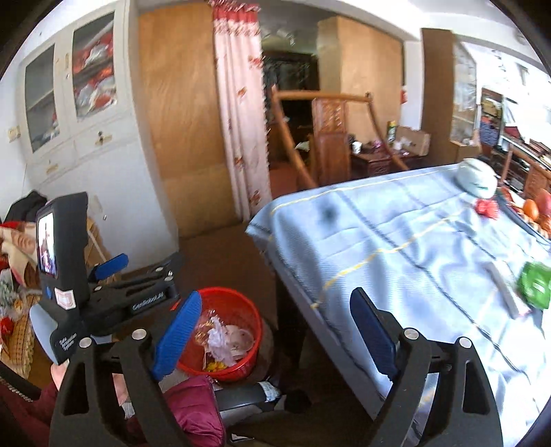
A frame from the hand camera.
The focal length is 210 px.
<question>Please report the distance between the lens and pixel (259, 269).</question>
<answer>1.28 m</answer>
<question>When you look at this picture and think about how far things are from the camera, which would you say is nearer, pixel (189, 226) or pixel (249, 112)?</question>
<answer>pixel (249, 112)</answer>
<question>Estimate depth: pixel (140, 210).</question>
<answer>1.08 m</answer>
